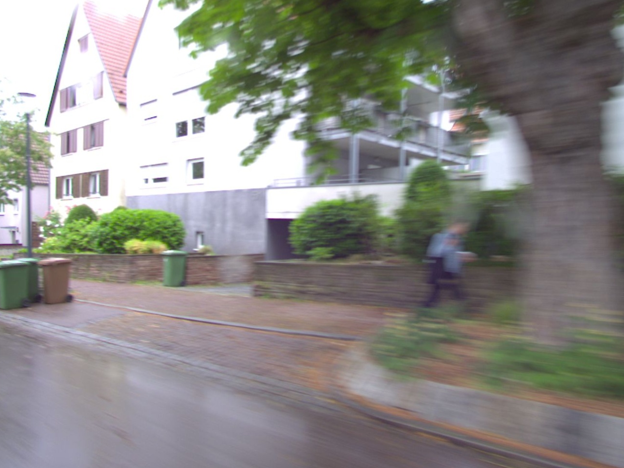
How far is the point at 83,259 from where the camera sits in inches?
650

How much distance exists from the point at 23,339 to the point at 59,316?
6000 millimetres

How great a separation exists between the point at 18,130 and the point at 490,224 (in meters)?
13.0

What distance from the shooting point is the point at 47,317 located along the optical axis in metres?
11.0

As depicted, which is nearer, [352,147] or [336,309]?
[336,309]

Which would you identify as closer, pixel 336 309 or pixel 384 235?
pixel 336 309

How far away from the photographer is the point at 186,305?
10.7 m

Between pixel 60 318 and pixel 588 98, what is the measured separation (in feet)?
37.0

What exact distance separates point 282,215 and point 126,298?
610 centimetres

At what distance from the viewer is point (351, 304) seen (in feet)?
31.7

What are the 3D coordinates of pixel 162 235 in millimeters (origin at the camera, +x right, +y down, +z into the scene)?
(-5348, 38, 16896)

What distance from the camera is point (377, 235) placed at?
11.2 meters

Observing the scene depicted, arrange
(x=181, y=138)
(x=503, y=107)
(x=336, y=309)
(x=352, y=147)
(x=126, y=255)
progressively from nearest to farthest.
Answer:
(x=503, y=107) → (x=336, y=309) → (x=126, y=255) → (x=352, y=147) → (x=181, y=138)

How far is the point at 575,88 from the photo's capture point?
413cm

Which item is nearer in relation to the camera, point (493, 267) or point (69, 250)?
point (493, 267)

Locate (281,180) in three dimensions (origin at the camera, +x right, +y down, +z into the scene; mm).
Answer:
(-1120, -1883, 17402)

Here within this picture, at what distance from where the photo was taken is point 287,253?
1775 cm

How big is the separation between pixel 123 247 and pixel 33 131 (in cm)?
465

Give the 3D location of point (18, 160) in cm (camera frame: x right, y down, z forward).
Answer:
(-857, -207, 1356)

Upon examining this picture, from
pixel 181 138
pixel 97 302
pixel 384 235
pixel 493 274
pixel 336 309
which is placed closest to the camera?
pixel 493 274

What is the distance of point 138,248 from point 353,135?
938 centimetres

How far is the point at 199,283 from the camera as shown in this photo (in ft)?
48.3

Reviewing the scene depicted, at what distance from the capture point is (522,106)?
14.3 feet
